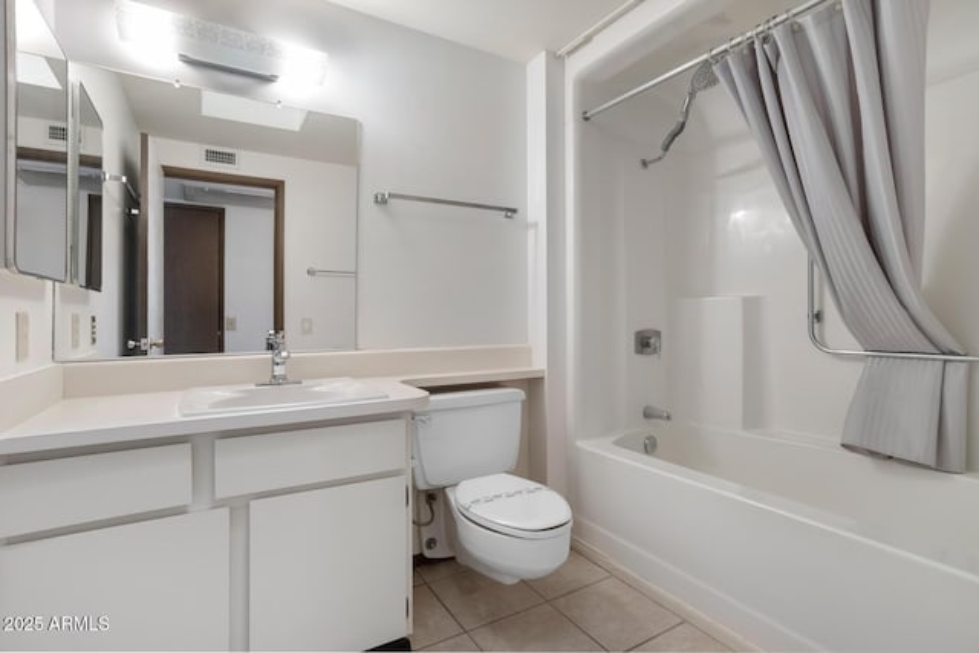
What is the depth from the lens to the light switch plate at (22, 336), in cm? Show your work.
Edges: (21, 311), (21, 361)
Actual size across the view ~ 12.3 cm
Apparent size = 361 - 311 = 50 px
Focal length ~ 480 px
Depth = focal length * actual size / apparent size = 480 * 12.3 / 50 = 118.1 cm
